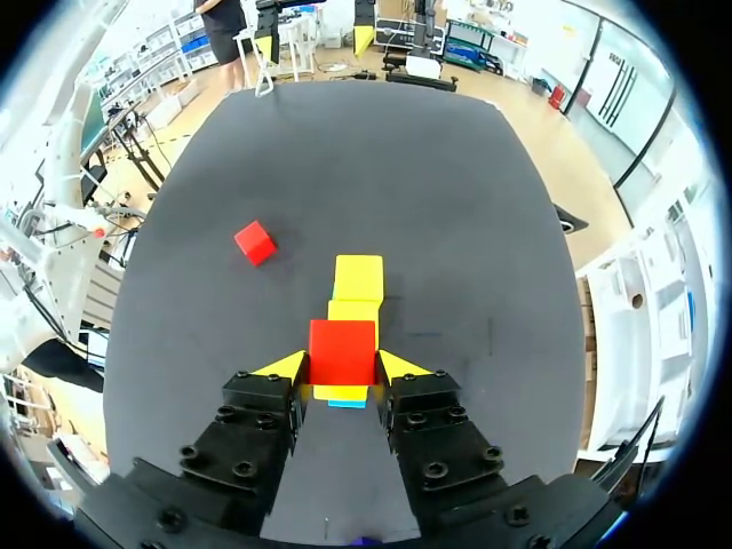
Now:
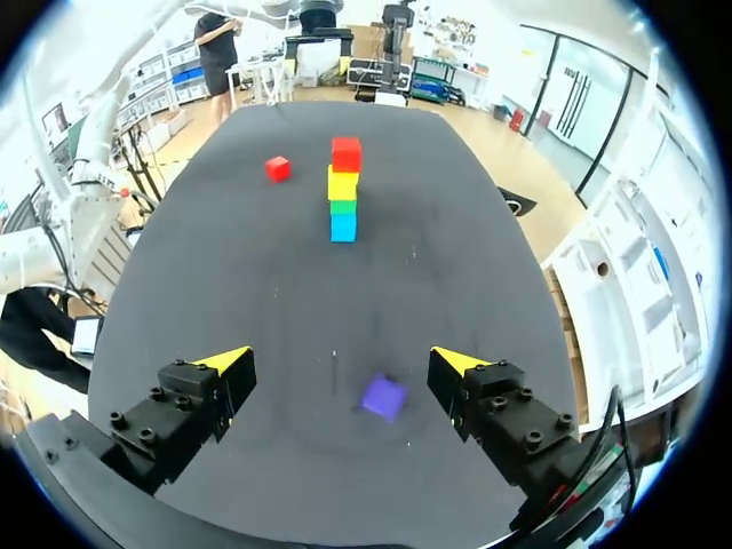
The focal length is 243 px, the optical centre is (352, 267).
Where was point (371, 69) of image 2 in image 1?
[401, 30]
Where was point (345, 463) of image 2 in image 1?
out of view
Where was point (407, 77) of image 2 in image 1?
[441, 40]
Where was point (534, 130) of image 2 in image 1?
[574, 110]
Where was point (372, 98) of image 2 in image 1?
[402, 62]
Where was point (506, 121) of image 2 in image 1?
[545, 96]
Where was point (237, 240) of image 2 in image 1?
[212, 375]
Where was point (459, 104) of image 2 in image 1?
[496, 73]
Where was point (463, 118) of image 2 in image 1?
[502, 91]
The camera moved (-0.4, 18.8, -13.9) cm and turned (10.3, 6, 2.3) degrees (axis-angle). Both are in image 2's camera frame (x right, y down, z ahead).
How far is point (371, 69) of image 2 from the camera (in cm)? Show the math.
Same point in image 1: (401, 30)
Lens distortion: too large to triangulate
Depth ≈ 246.0 cm
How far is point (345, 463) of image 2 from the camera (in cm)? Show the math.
Same point in image 1: out of view, so can't triangulate
Depth ≈ 16.6 cm
